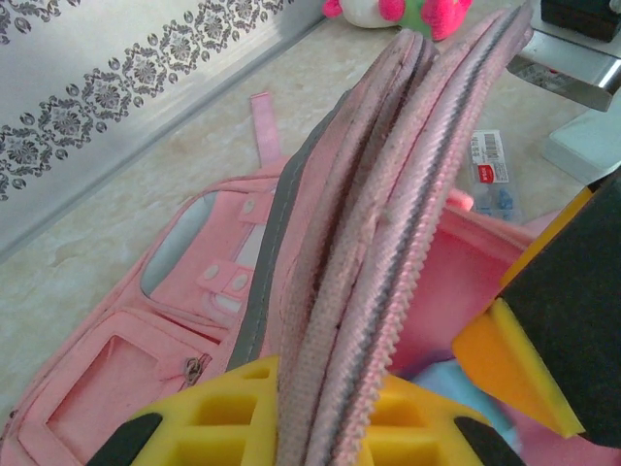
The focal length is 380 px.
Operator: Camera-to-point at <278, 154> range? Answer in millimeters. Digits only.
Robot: 470
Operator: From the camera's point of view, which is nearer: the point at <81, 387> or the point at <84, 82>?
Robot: point at <81, 387>
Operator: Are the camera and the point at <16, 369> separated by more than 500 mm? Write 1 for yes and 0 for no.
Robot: 0
